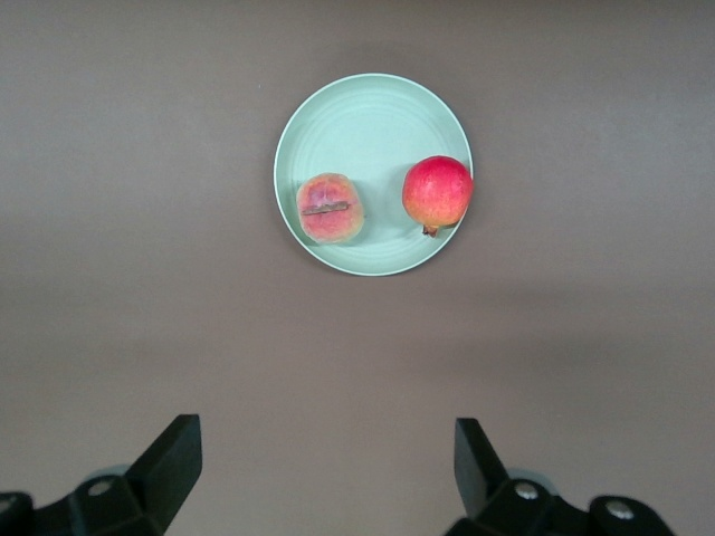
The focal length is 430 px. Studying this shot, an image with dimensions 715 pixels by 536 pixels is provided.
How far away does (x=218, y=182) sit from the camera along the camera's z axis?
51.5 centimetres

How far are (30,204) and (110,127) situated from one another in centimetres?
13.9

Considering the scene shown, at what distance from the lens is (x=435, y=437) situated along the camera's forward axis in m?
0.56

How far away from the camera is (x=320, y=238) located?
1.502ft

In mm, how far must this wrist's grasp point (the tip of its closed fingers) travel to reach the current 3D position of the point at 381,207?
379

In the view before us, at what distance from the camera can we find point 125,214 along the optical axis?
52.2cm

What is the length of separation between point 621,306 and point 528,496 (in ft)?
1.69

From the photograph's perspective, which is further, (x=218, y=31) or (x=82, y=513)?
(x=218, y=31)

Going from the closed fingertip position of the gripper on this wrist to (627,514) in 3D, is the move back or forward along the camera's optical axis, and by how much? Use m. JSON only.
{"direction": "back", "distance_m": 0.071}

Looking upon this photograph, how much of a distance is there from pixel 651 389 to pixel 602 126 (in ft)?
1.10

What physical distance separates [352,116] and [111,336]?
0.41 meters

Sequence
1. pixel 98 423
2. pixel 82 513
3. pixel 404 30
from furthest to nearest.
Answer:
pixel 98 423, pixel 404 30, pixel 82 513

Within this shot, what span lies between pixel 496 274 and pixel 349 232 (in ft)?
0.65

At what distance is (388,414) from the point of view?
0.56 m

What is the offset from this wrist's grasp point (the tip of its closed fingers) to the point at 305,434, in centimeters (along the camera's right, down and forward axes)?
(-6.1, 15.6, 40.0)

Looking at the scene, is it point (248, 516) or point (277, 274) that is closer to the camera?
point (277, 274)

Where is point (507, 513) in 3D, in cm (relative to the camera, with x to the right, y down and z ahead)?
(3.3, 5.5, 9.7)

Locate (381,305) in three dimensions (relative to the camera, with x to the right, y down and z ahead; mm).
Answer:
(26, 44, 536)

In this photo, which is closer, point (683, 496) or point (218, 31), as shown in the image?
point (218, 31)

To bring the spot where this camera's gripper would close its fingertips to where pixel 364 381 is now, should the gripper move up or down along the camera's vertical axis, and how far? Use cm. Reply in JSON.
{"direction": "down", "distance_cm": 8.3}

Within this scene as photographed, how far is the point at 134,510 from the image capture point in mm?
101

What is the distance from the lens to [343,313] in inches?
21.18

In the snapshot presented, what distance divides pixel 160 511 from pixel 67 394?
55.7 cm

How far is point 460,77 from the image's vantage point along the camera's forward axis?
1.618 feet

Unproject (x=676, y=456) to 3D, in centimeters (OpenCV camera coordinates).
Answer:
(41.3, 24.4, 56.0)

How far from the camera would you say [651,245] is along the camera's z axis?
0.52 meters

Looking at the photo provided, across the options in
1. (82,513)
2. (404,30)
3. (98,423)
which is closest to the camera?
(82,513)
